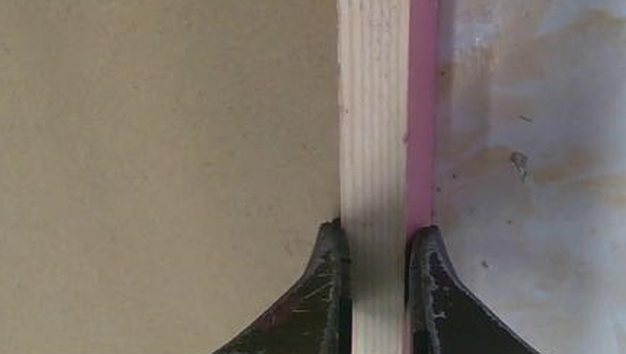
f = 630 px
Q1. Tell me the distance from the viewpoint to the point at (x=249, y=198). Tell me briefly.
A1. The camera depth at the point at (x=249, y=198) is 17.3 centimeters.

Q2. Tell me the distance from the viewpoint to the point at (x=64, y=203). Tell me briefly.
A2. The camera depth at the point at (x=64, y=203) is 20.7 centimeters.

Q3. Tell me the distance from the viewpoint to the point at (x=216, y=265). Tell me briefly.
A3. The camera depth at the point at (x=216, y=265) is 18.8 centimeters.

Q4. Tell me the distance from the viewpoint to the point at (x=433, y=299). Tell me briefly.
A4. The camera depth at the point at (x=433, y=299) is 9.7 centimeters.

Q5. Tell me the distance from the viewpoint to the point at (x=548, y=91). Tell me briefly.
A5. The camera depth at the point at (x=548, y=91) is 12.7 centimeters.

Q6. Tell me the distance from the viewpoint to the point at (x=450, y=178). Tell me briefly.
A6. The camera depth at the point at (x=450, y=178) is 14.5 centimeters.

